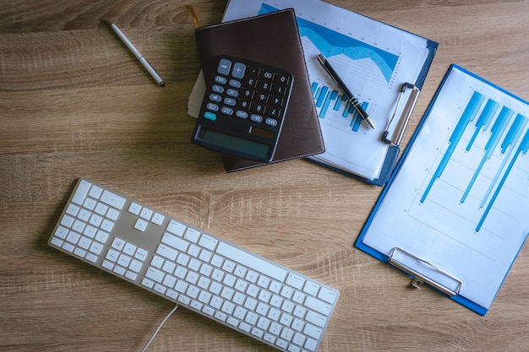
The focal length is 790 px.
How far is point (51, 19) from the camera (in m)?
1.227
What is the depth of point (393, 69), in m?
1.206
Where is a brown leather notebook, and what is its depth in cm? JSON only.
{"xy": [271, 52], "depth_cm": 118.6}
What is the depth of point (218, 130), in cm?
115.5
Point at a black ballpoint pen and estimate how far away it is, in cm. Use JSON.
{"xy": [344, 89], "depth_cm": 119.4}
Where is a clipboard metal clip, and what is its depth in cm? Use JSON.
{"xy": [424, 273], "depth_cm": 119.5}
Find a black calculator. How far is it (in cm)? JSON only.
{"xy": [243, 109], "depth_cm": 115.6}
